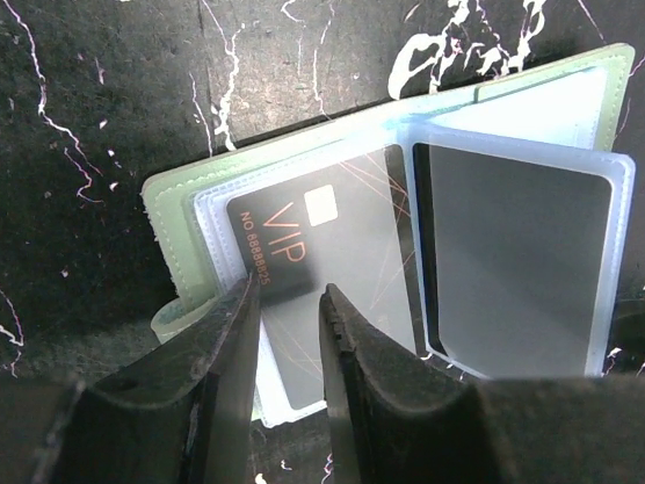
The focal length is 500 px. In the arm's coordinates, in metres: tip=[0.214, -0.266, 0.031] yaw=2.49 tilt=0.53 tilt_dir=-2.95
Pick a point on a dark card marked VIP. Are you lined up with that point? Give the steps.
Dark card marked VIP: pixel (298, 237)
Spot straight below the gripper: (277, 277)
Error right in the image ≈ 0.007 m
Error up in the image ≈ 0.012 m
Image right, in the arm's axes = (cos(yaw), sin(yaw)) = (cos(2.49), sin(2.49)) = (-0.795, 0.606)
Image up, in the arm's axes = (-sin(yaw), cos(yaw)) = (-0.606, -0.795)
Move = error right × image right + error up × image up = 0.007 × (-0.795, 0.606) + 0.012 × (-0.606, -0.795) = (-0.013, -0.005) m
Goal = tip + move = (0.214, -0.266) + (-0.013, -0.005) = (0.201, -0.271) m
Length of the move = √((-0.013)² + (-0.005)²) = 0.014 m
Lined up (within 0.02 m)? 0.014 < 0.02, so yes
